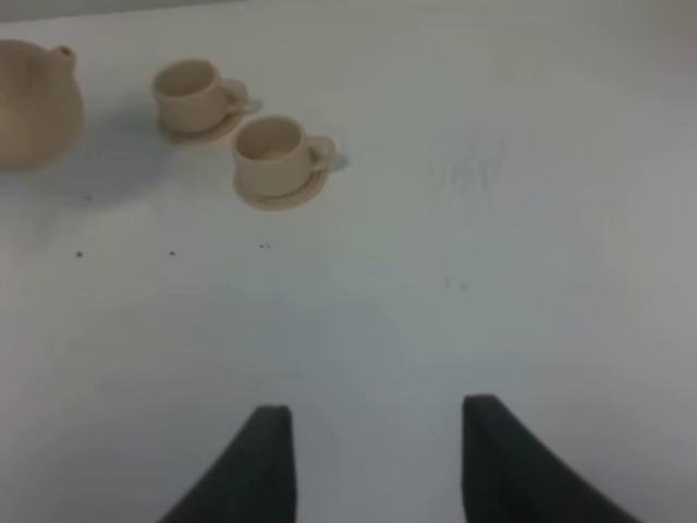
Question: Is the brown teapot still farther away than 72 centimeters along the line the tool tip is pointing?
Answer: no

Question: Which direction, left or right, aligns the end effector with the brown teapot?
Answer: left

